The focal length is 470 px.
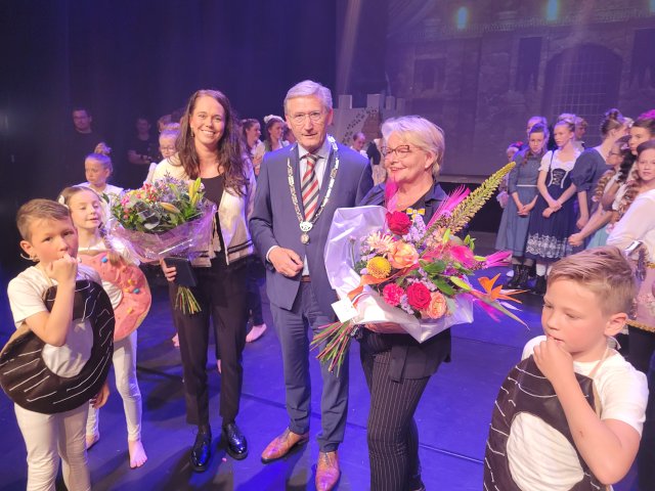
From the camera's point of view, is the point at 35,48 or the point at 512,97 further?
the point at 512,97

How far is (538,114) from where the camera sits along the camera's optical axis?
26.6ft

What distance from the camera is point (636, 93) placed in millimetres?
7410

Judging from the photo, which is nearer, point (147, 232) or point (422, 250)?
point (422, 250)

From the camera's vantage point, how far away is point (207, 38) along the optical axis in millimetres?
7129

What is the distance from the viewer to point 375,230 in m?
1.56

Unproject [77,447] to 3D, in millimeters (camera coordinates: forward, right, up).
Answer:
(1783, -951, -768)

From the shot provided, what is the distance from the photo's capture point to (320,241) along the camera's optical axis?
2.04 meters

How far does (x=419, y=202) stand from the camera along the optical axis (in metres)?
1.68

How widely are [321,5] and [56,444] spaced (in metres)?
9.30

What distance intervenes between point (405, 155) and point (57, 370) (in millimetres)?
1453

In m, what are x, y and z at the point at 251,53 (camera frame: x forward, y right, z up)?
(7.93, -1.29, 3.24)

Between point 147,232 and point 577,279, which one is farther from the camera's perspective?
point 147,232

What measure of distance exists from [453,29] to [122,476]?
8.80m

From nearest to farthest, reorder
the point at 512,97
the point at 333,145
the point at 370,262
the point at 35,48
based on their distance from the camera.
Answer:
1. the point at 370,262
2. the point at 333,145
3. the point at 35,48
4. the point at 512,97

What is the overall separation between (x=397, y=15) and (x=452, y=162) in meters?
3.07

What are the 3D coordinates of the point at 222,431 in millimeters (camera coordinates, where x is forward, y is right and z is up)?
(2424, -542, -959)

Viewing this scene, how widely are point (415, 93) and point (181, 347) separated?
26.8ft

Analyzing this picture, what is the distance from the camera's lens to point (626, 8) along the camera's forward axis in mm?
7246

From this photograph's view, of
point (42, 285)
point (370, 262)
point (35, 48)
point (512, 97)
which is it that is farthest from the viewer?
point (512, 97)

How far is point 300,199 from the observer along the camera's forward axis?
2.08 m

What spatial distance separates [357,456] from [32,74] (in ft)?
18.3

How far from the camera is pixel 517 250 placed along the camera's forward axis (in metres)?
5.27
